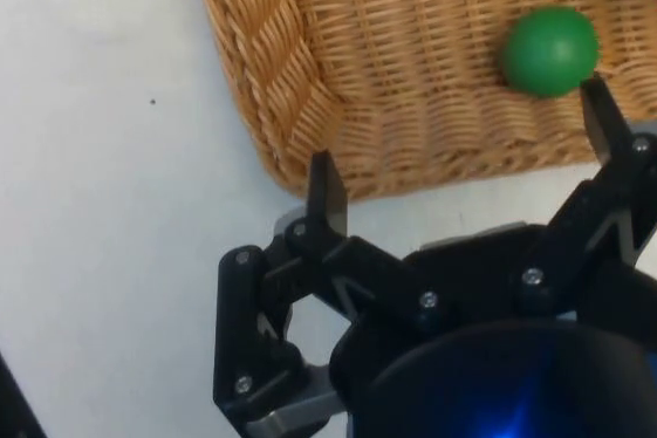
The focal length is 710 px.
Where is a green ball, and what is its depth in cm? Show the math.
Location: (552, 48)
Endpoints: (507, 39), (597, 62)
Apparent size = √((597 − 507)² + (62 − 39)²) = 93 px
Physical size ≈ 4.4 cm
Distance = focal length × physical size ÷ apparent size = 710 × 4.4 ÷ 93 = 33.6 cm
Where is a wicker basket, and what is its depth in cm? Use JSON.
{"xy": [360, 41], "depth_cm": 36.5}
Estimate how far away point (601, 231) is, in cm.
14.7
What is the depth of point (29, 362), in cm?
49.1
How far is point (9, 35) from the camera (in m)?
0.39
